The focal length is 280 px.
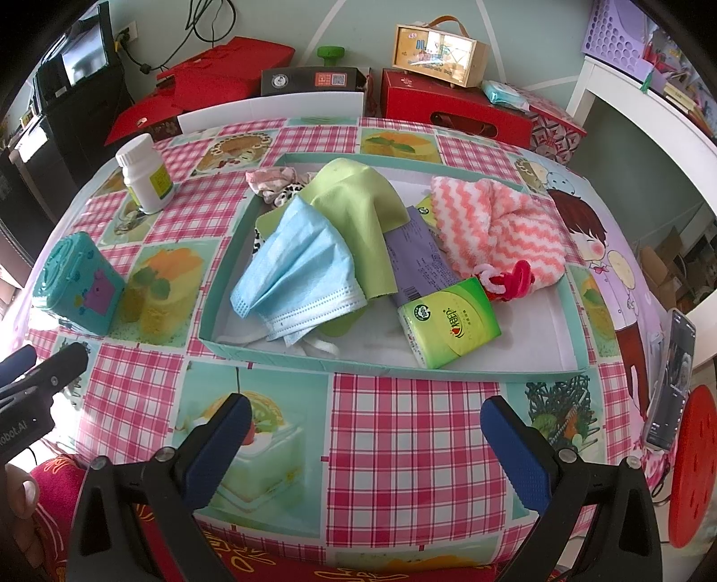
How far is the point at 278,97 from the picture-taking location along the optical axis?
14.92 inches

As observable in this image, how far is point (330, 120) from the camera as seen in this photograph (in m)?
0.367

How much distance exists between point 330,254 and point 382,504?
15.6cm

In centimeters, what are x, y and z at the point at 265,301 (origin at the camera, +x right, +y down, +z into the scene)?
(-6.4, -1.0, 17.2)

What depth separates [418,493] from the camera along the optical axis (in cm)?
14.8

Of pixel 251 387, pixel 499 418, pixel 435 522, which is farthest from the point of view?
pixel 251 387

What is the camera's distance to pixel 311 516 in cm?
13.7

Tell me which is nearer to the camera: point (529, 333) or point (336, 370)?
point (336, 370)

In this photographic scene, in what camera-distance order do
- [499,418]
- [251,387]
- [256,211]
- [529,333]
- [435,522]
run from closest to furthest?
1. [499,418]
2. [435,522]
3. [251,387]
4. [529,333]
5. [256,211]

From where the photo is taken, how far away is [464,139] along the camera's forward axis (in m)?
0.366

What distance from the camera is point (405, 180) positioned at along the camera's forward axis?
0.287m

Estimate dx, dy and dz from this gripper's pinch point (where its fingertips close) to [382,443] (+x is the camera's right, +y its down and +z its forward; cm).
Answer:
(1.1, 4.6, 3.6)

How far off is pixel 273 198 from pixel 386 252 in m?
0.143

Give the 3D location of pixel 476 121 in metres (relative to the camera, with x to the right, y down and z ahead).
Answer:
(0.236, -0.407, 0.435)

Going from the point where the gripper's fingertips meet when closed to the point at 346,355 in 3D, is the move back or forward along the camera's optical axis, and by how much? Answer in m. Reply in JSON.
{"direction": "forward", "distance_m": 0.061}

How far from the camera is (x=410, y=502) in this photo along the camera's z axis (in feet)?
0.474

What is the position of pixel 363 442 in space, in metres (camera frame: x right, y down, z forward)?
(0.000, 0.082, 0.165)

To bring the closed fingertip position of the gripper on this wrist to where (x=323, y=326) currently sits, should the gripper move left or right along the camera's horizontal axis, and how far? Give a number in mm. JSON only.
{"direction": "left", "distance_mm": 29}

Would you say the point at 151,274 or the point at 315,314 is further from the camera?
the point at 151,274

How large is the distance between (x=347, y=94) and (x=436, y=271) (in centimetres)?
41.7

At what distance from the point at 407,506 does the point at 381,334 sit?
12.2cm

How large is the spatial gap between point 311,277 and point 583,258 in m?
0.326

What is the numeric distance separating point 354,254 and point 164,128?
31.53 inches

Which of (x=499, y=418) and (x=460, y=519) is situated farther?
(x=460, y=519)

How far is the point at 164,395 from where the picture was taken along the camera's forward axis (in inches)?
6.59

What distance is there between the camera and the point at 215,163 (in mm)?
314

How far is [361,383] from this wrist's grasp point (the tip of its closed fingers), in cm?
5.6
